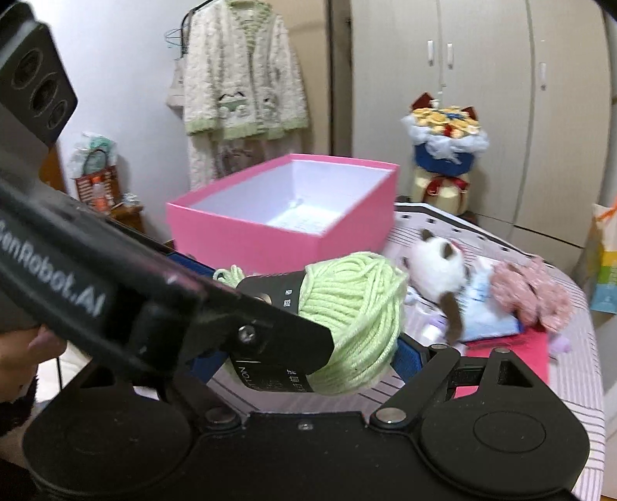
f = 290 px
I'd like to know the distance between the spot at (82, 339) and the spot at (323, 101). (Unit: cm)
~137.5 centimeters

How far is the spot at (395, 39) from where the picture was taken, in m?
It's roughly 0.834 meters from the lens.

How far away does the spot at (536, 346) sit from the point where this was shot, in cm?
Approximately 19.5 centimeters.

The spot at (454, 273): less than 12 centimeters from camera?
No.

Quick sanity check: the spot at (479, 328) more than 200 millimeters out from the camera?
Yes.

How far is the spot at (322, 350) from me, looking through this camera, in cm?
It's 9.9 centimeters away.

